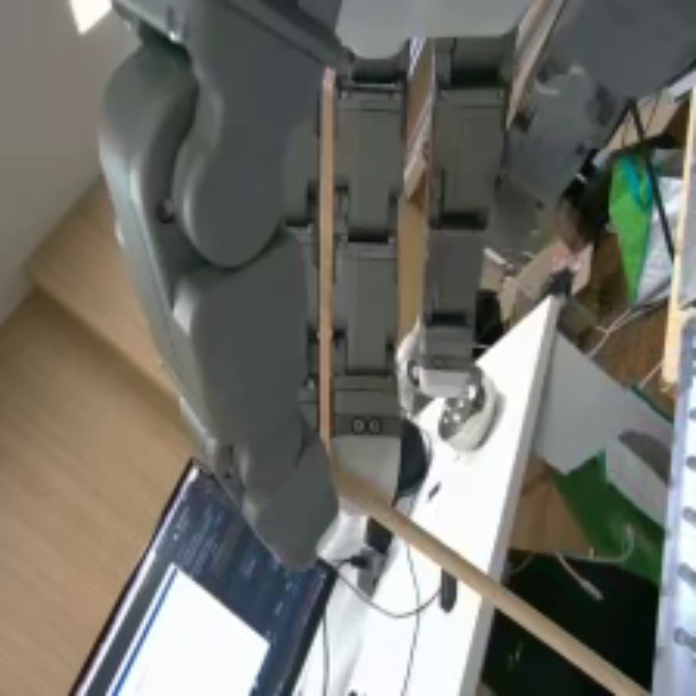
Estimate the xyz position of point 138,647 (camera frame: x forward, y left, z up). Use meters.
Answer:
(0.726, 0.369, -0.391)

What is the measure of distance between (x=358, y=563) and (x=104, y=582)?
1.860m

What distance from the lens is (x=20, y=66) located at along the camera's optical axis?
184.9cm

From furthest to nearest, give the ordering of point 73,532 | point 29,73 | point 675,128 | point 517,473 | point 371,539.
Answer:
1. point 73,532
2. point 29,73
3. point 675,128
4. point 371,539
5. point 517,473

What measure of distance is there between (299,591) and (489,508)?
1.264 feet

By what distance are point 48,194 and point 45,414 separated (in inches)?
35.27

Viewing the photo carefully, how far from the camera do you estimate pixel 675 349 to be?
350mm

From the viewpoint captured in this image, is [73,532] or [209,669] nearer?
[209,669]

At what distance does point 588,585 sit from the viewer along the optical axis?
0.663 meters

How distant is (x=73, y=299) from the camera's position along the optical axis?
2337 mm

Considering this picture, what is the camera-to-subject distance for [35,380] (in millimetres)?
2284

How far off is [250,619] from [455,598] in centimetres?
39.8

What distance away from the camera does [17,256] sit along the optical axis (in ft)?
7.443

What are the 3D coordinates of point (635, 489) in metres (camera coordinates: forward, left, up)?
(0.844, -0.565, -0.215)

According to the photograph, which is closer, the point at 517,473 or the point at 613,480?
the point at 517,473

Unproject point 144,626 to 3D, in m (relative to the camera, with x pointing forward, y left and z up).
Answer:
(0.736, 0.363, -0.367)

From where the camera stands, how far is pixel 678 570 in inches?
8.77

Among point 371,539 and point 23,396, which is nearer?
point 371,539

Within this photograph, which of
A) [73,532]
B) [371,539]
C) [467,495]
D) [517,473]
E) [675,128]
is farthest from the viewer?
[73,532]

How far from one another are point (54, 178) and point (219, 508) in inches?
86.67

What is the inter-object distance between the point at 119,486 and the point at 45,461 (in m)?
0.382

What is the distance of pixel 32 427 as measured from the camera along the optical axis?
7.286 ft

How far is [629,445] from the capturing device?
70.7 centimetres
